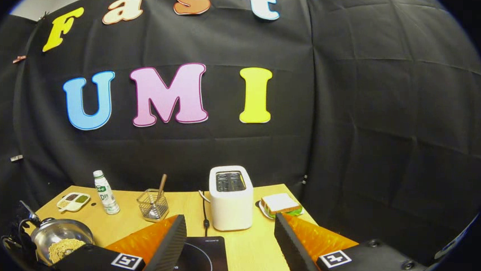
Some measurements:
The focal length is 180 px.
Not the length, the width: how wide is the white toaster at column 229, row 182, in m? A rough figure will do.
0.12 m
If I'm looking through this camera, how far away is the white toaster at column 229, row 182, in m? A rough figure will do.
0.55 m
